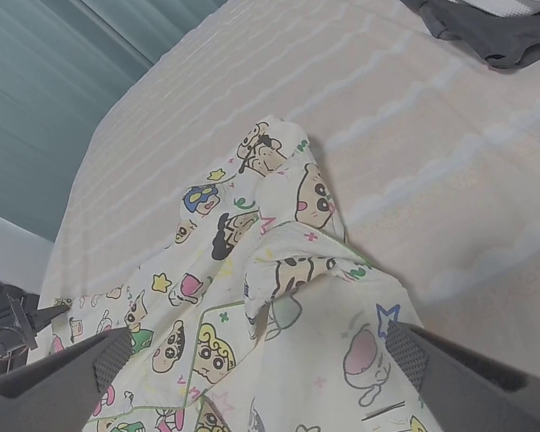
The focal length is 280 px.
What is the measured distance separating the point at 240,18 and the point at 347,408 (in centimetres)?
78.3

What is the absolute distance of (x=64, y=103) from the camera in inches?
45.57

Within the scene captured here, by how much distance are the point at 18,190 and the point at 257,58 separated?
1.991m

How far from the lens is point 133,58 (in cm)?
109.7

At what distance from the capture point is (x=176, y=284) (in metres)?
0.270

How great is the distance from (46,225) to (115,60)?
148.9 centimetres

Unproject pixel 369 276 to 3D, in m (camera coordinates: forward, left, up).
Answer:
(0.171, -0.063, -0.038)

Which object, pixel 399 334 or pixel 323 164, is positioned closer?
pixel 399 334

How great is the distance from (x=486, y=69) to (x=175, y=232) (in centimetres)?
36.8

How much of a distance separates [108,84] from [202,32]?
0.709 meters

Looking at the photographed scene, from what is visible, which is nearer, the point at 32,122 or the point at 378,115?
the point at 378,115

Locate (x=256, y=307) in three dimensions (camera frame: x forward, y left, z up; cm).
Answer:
(18.5, 0.9, -6.3)

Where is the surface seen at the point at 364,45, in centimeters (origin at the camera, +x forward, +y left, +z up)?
(28.6, -11.6, 19.9)

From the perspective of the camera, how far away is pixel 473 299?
0.140 m

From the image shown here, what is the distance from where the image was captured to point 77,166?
1479 mm

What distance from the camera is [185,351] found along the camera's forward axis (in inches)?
9.23

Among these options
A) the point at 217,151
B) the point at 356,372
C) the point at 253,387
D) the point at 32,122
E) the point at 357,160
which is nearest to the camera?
the point at 356,372

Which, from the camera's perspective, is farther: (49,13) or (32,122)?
(32,122)

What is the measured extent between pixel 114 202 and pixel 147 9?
1.003 metres

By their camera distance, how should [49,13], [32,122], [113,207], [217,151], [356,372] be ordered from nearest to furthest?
[356,372] → [217,151] → [113,207] → [49,13] → [32,122]

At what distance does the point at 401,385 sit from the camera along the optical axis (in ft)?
0.441

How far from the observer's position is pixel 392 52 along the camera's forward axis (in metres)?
0.255

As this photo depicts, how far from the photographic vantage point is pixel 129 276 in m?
0.351
